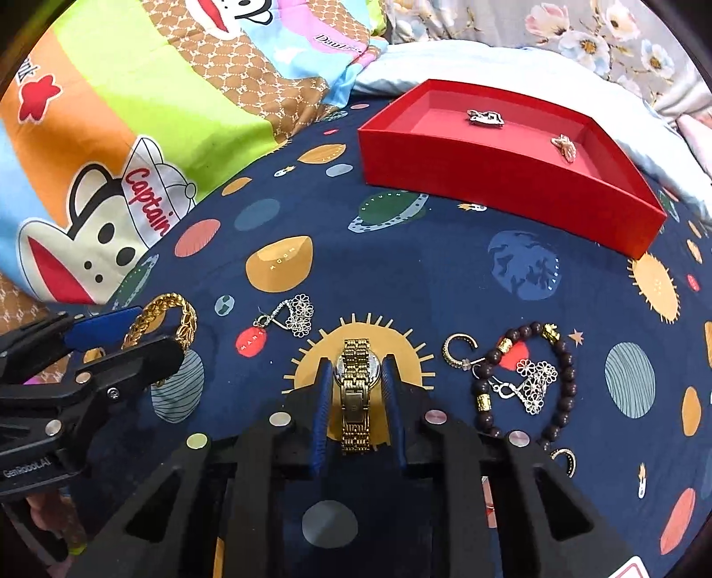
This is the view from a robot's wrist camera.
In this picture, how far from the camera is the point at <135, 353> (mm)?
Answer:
81 mm
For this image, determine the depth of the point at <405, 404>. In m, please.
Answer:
0.087 m
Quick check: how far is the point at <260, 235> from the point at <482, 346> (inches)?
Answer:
6.5 in
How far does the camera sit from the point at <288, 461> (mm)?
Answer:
66 mm
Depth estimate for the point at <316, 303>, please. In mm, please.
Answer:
153 mm
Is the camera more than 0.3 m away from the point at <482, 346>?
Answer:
no
